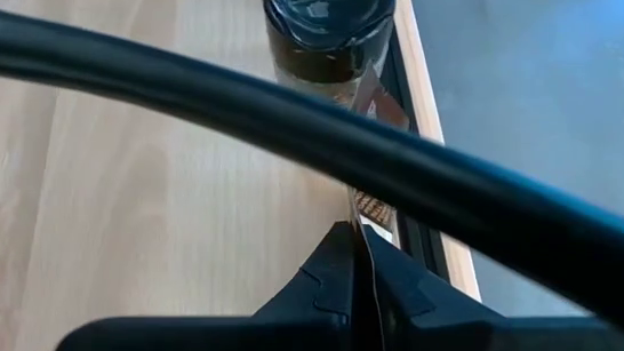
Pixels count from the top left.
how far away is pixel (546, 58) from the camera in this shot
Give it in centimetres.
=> 122.0 cm.
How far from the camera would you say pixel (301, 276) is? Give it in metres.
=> It's 0.072 m away.
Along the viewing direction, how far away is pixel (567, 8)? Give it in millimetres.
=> Somewhere near 1285 mm.
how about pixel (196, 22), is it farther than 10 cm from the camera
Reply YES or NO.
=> YES.
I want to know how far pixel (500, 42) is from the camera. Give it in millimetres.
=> Looks like 1245 mm.
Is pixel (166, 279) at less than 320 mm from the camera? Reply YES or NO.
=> YES.
